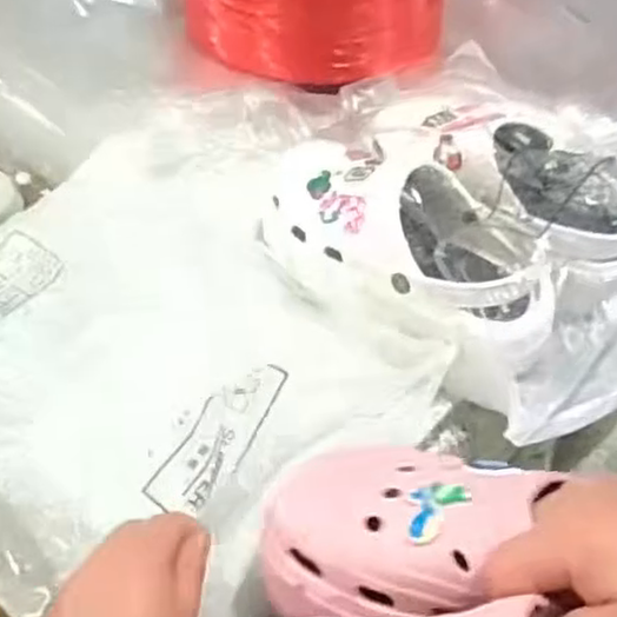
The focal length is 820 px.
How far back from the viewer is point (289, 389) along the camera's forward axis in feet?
1.921

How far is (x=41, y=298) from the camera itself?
594 millimetres

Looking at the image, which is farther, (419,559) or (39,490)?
(39,490)

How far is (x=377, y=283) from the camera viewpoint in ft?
1.880

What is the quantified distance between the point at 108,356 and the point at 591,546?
36.0 centimetres

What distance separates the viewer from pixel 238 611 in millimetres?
497

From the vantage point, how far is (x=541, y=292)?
560 mm

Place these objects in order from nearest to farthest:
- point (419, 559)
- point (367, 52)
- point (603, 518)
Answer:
point (603, 518) → point (419, 559) → point (367, 52)

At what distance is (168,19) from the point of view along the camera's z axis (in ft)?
2.851

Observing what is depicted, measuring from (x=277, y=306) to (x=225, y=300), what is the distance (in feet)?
0.128

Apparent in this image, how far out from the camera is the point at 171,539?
0.452m

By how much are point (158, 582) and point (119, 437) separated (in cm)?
14.6

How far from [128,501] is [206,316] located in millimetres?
145

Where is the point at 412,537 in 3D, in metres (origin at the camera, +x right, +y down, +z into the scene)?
(0.048, 0.107, 0.392)

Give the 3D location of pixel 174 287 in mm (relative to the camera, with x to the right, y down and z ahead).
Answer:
(-100, -16, 615)

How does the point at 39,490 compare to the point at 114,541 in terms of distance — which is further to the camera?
the point at 39,490

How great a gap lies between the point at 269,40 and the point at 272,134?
0.513 ft

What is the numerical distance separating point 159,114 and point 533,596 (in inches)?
20.08

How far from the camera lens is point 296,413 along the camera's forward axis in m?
0.581

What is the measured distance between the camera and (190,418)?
21.72 inches

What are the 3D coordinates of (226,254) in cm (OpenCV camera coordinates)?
(-6.3, -4.1, 63.3)

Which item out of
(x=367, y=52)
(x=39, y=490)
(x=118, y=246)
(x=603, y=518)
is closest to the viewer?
(x=603, y=518)

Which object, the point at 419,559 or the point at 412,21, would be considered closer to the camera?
the point at 419,559
